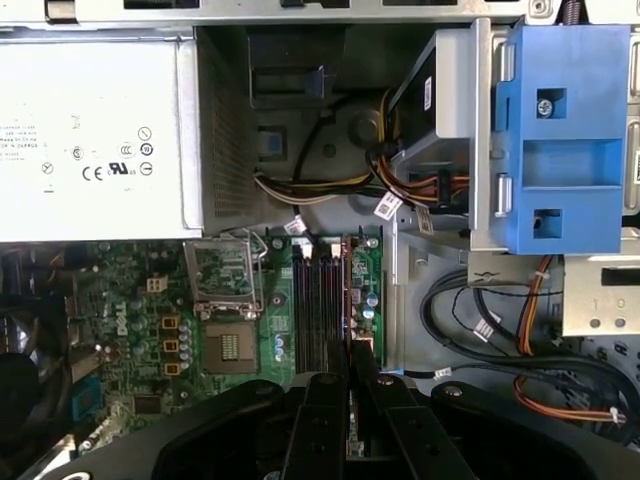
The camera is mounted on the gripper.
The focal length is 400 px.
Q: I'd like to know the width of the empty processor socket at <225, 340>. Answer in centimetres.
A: The empty processor socket at <225, 340>: about 4.1 centimetres.
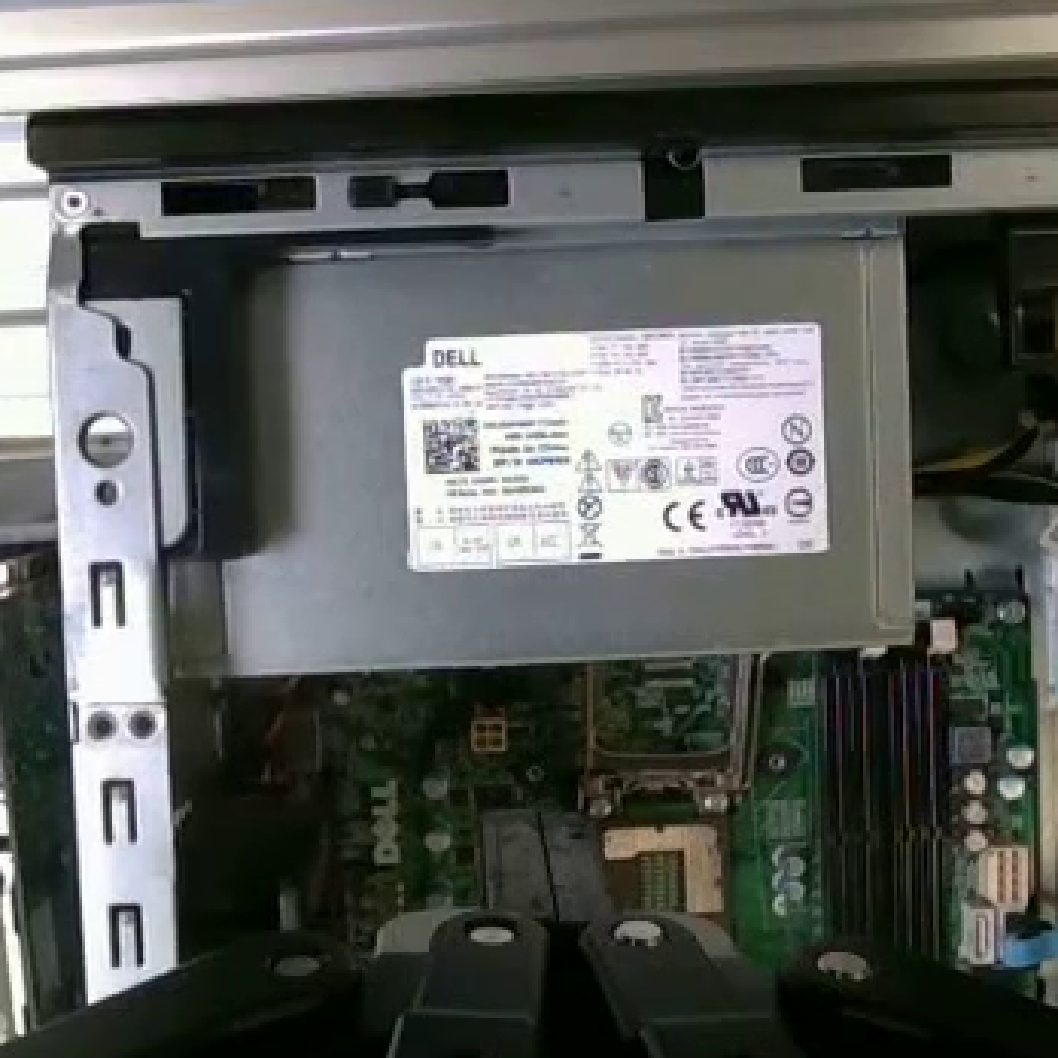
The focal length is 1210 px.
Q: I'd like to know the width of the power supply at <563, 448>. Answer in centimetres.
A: The power supply at <563, 448>: about 7.8 centimetres.
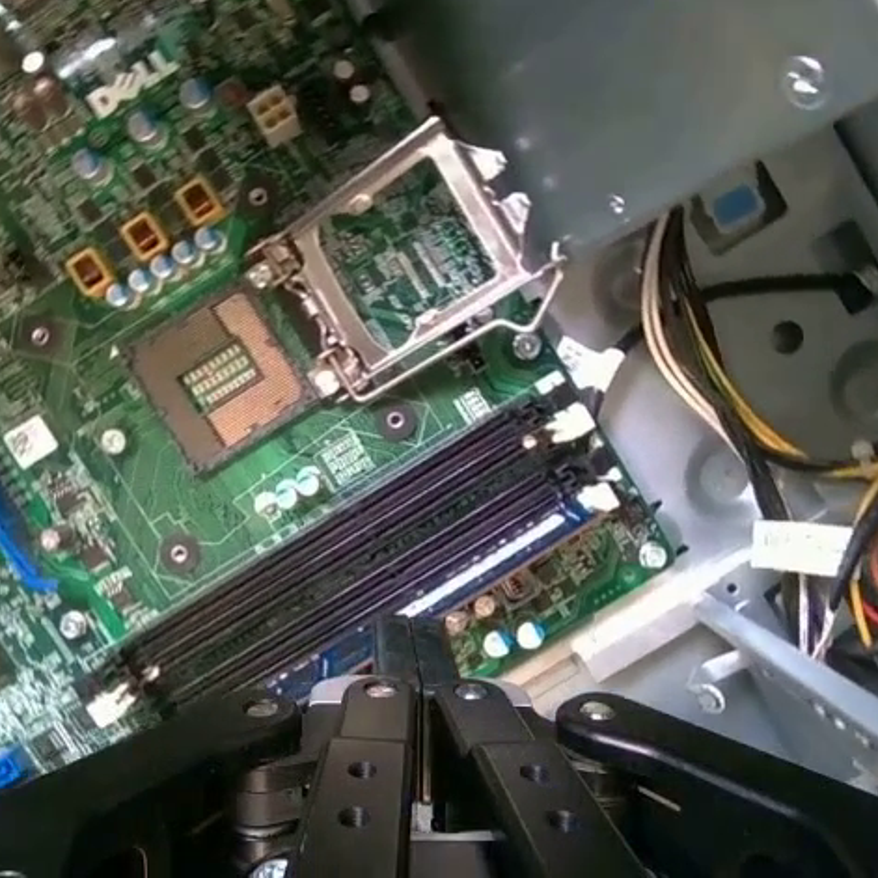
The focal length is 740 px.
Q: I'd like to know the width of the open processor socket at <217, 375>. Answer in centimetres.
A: The open processor socket at <217, 375>: about 3.9 centimetres.
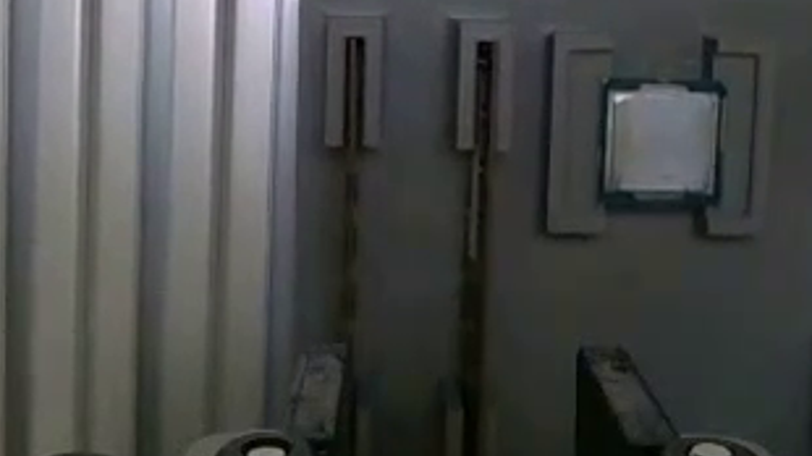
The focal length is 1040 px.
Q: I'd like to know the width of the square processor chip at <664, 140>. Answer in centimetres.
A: The square processor chip at <664, 140>: about 3.4 centimetres.
